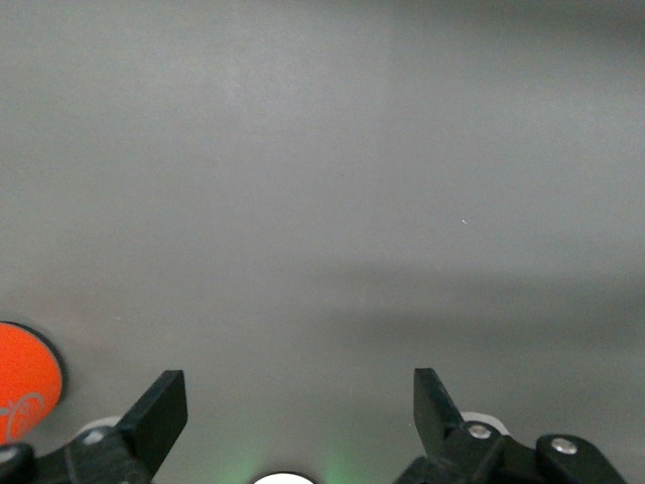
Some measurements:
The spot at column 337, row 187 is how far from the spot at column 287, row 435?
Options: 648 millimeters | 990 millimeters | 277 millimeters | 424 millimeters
424 millimeters
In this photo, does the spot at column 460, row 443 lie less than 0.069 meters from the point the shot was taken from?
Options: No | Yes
No
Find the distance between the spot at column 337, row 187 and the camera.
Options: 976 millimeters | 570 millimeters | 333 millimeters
570 millimeters
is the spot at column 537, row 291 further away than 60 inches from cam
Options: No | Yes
No
